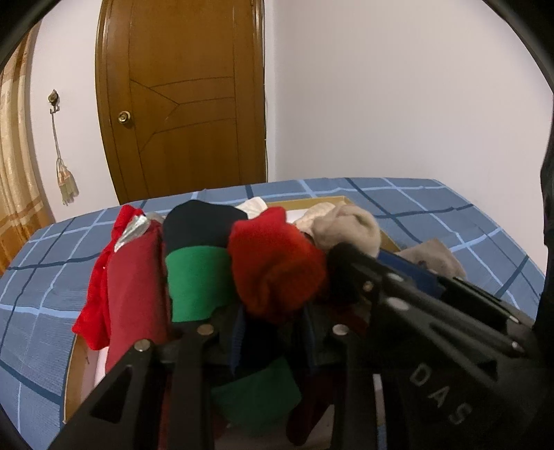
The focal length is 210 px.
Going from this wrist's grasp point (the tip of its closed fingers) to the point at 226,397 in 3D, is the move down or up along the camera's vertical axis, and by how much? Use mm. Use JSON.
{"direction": "down", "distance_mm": 40}

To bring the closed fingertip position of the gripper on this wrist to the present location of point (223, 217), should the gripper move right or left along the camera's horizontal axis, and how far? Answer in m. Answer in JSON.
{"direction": "left", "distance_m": 0.027}

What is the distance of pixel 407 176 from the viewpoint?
0.594 metres

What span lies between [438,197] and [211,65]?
44.57 inches

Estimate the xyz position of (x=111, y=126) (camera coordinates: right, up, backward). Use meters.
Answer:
(-0.762, 0.528, -0.695)

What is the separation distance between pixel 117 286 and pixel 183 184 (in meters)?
1.092

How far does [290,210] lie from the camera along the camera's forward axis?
284 mm

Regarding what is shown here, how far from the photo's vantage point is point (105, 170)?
78.8 cm

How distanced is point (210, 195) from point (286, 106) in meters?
0.941

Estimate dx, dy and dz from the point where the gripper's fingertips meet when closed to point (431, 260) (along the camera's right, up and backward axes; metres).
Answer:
(0.139, 0.014, -0.012)

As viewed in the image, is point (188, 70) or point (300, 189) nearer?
point (300, 189)

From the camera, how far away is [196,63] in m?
0.749

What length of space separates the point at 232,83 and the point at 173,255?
116.6 centimetres

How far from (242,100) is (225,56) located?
28.9 centimetres

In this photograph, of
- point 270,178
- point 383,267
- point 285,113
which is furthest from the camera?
point 270,178

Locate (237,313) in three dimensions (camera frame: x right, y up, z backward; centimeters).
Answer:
(-1.5, -3.4, -8.9)

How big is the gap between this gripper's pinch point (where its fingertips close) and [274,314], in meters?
0.032

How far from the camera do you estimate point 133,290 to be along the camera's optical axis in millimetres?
100

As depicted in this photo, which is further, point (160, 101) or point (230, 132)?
point (230, 132)

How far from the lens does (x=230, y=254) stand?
10.1 centimetres

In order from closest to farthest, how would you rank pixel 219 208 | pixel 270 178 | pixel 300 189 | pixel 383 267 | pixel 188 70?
1. pixel 383 267
2. pixel 219 208
3. pixel 300 189
4. pixel 188 70
5. pixel 270 178

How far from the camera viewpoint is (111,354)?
0.076 m

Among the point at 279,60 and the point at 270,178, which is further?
the point at 270,178

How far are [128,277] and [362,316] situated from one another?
14.1cm

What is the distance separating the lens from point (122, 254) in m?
0.116

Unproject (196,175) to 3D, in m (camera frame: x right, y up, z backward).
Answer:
(-0.412, 0.338, -1.091)

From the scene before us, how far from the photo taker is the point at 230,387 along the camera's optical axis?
79mm
